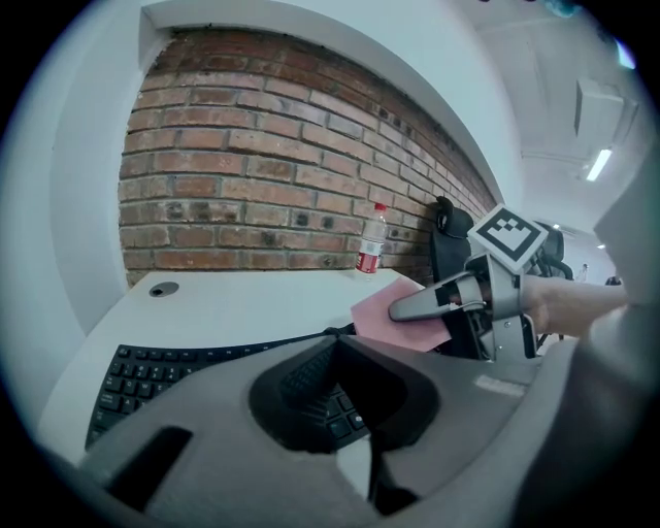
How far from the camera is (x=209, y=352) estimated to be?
0.127m

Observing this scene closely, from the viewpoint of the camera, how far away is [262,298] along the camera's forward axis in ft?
0.958

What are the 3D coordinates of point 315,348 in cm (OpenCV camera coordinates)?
(-1.2, 5.3, 8.9)

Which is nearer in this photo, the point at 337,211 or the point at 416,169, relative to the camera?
the point at 337,211

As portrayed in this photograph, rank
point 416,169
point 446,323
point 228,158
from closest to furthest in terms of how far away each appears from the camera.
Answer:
point 446,323 < point 228,158 < point 416,169

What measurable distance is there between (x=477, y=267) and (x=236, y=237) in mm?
452

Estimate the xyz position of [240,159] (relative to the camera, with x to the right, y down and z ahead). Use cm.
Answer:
(-21.9, -24.2, 29.4)

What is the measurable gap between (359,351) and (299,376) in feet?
0.120

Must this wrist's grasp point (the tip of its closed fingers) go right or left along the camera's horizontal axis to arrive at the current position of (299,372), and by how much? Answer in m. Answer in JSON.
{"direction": "left", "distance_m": 0.025}

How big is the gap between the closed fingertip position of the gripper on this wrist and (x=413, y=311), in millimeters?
91

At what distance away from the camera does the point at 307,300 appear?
316mm

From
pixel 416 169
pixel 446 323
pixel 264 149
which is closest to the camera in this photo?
pixel 446 323

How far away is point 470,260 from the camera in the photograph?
4.82 inches

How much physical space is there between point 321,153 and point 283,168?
0.374 ft

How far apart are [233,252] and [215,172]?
0.651ft

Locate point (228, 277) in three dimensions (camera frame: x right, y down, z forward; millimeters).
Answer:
(-257, 38, 335)

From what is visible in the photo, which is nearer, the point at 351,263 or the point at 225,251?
the point at 225,251

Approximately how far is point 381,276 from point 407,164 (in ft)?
1.446

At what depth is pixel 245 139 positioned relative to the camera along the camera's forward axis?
11.11 inches

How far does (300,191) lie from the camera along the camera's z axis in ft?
1.258

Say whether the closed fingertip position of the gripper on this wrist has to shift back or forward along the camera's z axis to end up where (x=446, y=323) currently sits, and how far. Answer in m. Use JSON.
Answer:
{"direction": "forward", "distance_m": 0.043}

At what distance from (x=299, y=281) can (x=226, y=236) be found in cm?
21.6

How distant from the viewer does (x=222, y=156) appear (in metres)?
0.272

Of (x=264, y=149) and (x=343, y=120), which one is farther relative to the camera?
(x=343, y=120)

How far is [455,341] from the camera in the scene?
0.473 ft

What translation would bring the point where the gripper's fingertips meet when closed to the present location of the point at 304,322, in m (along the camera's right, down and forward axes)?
(-0.058, 0.049, 0.142)

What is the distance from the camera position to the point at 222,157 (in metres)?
0.273
